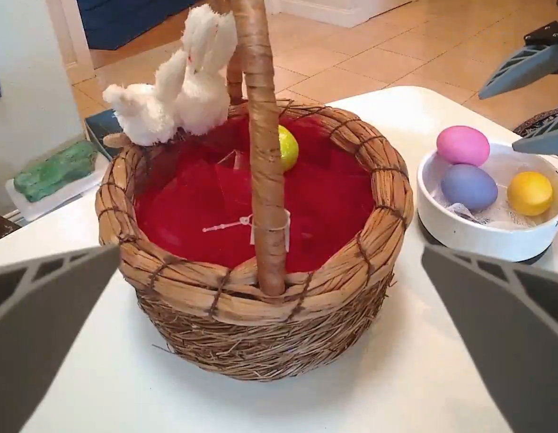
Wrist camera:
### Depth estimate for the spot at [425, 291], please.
Approximately 39.8 cm.

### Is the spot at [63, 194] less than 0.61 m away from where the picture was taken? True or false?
False.

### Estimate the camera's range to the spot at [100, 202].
About 32.2 cm from the camera.

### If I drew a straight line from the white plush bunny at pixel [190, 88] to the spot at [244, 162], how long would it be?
7.6 cm

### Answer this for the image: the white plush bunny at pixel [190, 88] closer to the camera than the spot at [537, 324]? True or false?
False.

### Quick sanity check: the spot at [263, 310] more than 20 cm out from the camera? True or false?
True.

